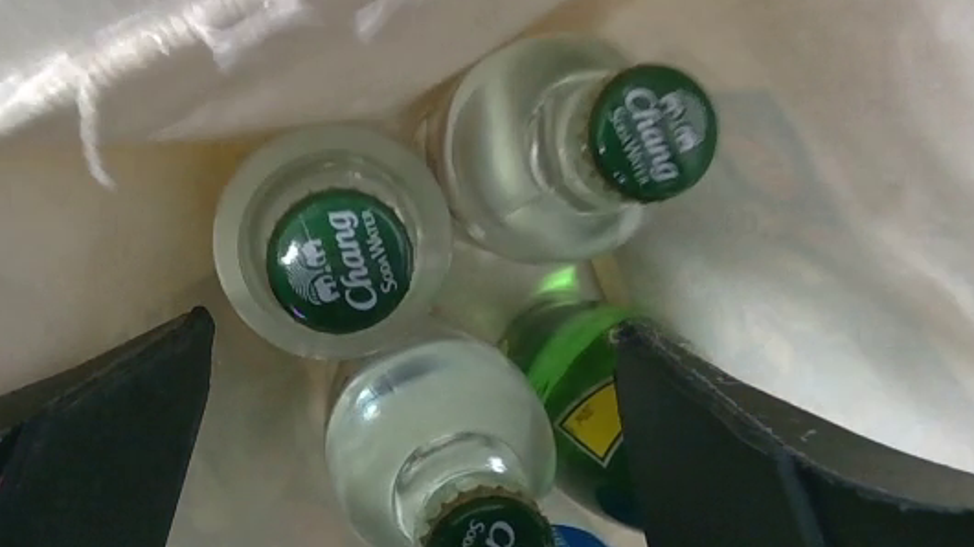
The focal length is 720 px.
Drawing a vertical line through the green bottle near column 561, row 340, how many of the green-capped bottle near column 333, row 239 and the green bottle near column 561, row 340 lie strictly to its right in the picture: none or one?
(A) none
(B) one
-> A
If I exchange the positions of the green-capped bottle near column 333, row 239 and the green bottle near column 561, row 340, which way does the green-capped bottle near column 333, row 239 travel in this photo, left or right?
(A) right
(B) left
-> A
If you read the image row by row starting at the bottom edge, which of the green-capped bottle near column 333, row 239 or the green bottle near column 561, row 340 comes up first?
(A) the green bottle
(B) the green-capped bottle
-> A
